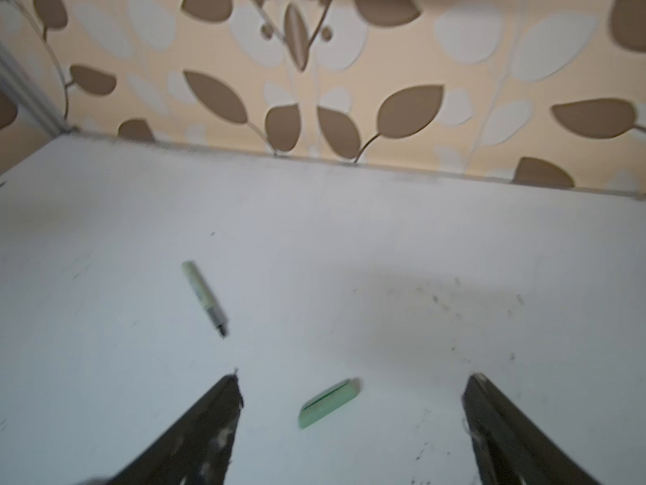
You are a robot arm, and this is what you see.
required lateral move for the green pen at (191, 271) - Left
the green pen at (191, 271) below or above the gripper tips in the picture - Above
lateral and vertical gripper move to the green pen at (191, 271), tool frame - Left 21.6 centimetres, down 11.3 centimetres
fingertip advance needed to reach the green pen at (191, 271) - 24.3 centimetres
